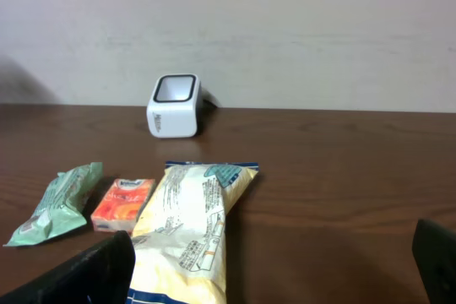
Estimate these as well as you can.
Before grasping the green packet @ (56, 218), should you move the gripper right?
No

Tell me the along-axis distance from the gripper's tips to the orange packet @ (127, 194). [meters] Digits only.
0.206

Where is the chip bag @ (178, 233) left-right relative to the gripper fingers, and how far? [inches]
3.4 to the left

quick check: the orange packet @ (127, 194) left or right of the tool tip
left

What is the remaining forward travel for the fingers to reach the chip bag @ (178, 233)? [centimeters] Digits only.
13.3

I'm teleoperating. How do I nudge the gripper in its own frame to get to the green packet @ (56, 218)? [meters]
0.232 to the left, 0.120 down, 0.167 forward

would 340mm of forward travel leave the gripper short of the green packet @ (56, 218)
No

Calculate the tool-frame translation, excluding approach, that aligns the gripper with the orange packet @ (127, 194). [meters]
0.170 to the left, 0.114 down

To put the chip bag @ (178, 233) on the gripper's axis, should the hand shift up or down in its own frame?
down

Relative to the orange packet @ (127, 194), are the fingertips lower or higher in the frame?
Lower

